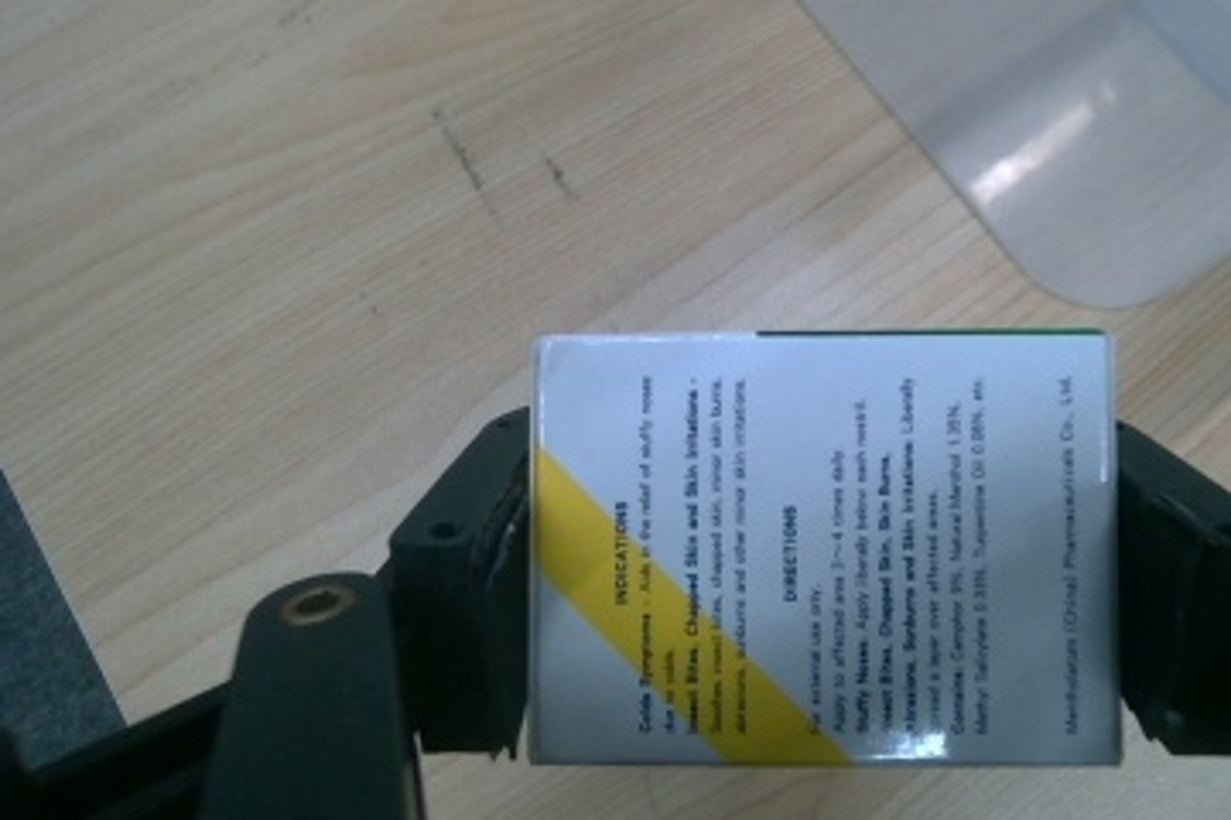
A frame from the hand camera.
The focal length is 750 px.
Jaw opening for the small white box? -> 6.3cm
Camera-to-small white box range? -> 8.1cm
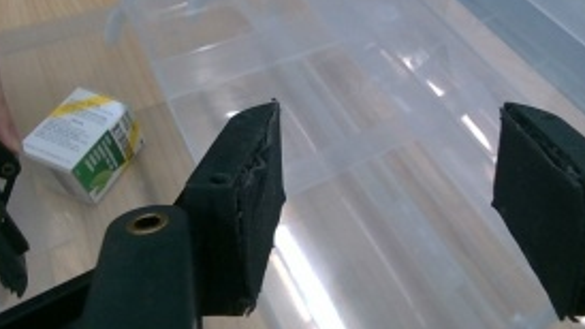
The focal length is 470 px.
Jaw opening for the box located at x=86, y=142? -> 6.1cm
Camera-to-box located at x=86, y=142 range? -> 31.1cm
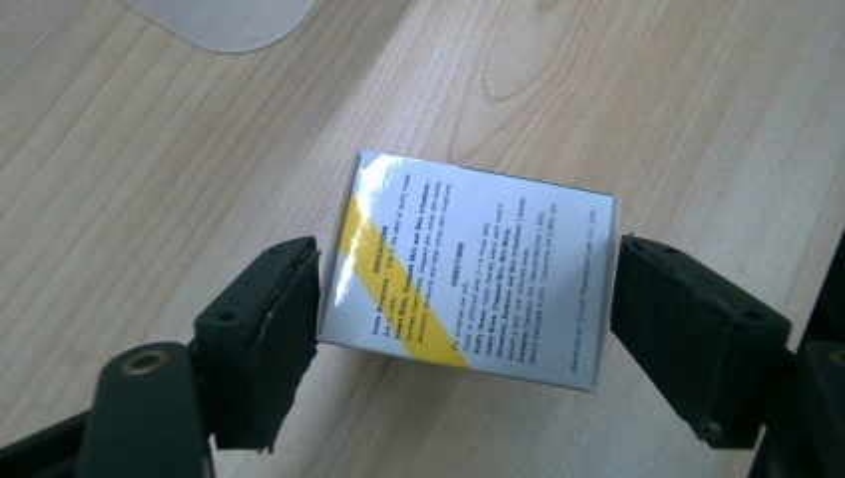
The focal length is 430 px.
Camera-to-small white box range? -> 8.3cm
